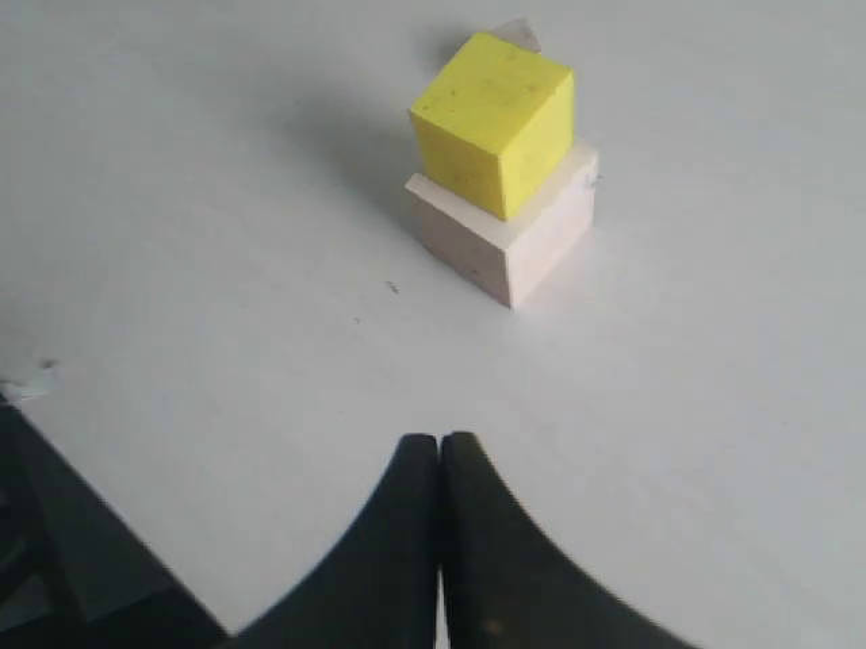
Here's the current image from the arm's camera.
Question: In the wrist camera image, what side-to-side and up-down translation aligns the tool tip with the yellow cube seen at x=494, y=118?
A: 3 cm right; 4 cm down
B: 3 cm left; 4 cm up
C: 3 cm left; 4 cm down
D: 3 cm right; 4 cm up
Answer: D: 3 cm right; 4 cm up

Question: Distance from the end of the fingers to the smallest pale cube seen at x=506, y=257, please.
A: 26 cm
B: 10 cm
C: 16 cm
Answer: A: 26 cm

Question: How far ahead along the tool axis is the yellow cube seen at x=494, y=118 from the TCP?
A: 15 cm
B: 10 cm
C: 23 cm
Answer: C: 23 cm

